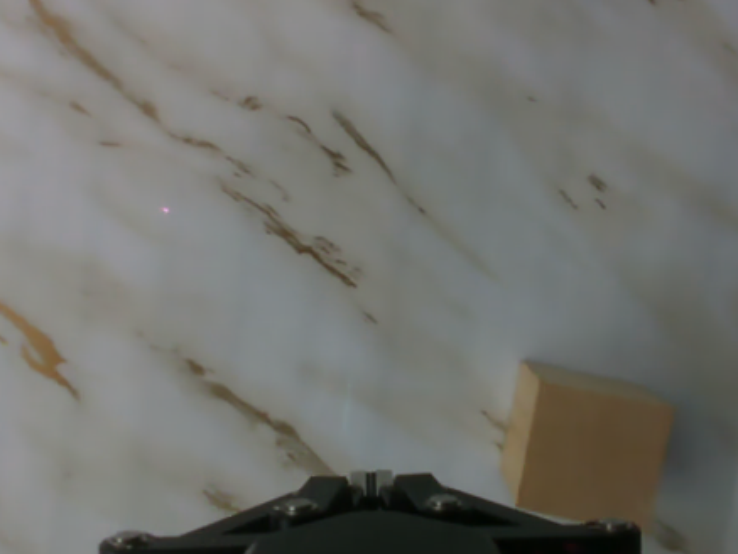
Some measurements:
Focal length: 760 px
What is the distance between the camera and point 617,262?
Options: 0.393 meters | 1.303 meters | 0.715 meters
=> 0.393 meters
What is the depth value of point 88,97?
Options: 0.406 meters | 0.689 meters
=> 0.406 meters
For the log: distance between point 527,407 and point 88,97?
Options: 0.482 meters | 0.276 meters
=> 0.276 meters
